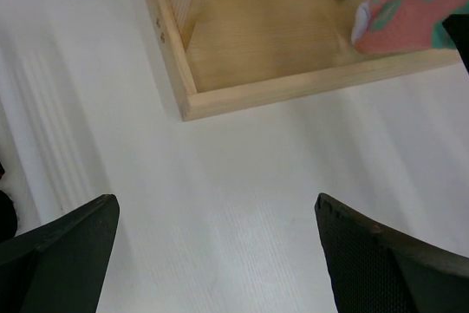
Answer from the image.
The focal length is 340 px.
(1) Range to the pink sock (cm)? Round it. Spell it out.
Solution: forty-three centimetres
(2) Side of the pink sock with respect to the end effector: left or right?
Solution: right
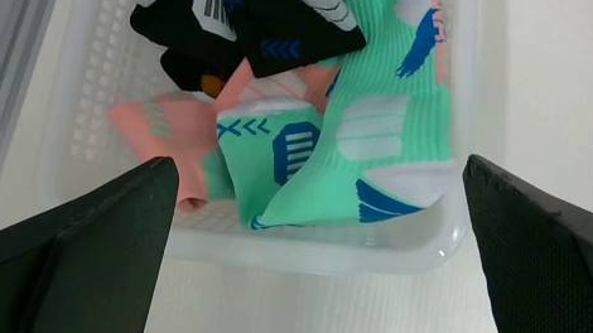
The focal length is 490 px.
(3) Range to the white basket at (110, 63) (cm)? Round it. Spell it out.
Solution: thirty-five centimetres
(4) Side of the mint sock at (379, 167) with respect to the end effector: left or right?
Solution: right
